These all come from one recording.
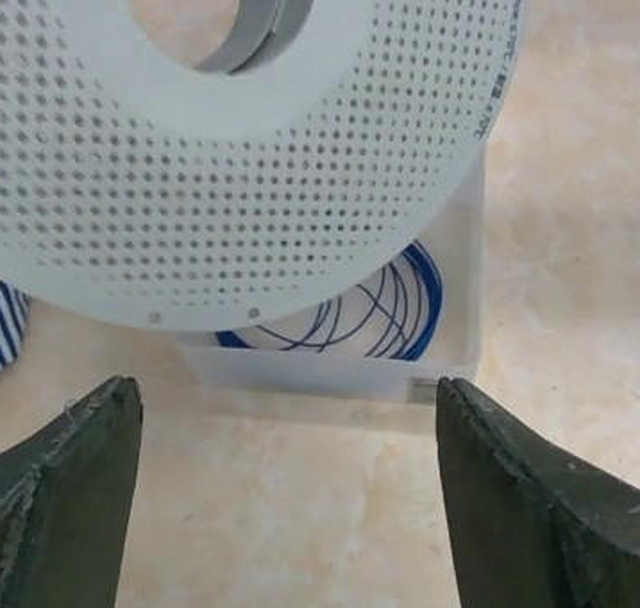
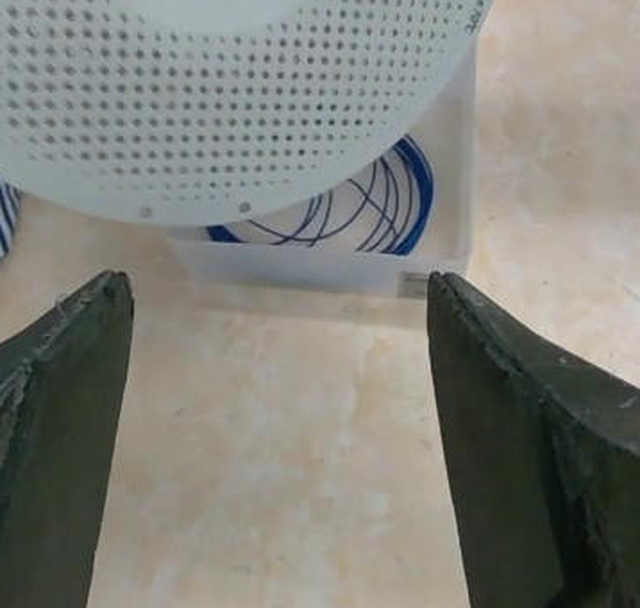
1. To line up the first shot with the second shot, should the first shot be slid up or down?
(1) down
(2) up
(2) up
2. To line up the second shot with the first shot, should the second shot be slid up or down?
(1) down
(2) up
(1) down
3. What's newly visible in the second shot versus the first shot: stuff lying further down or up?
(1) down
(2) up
(1) down
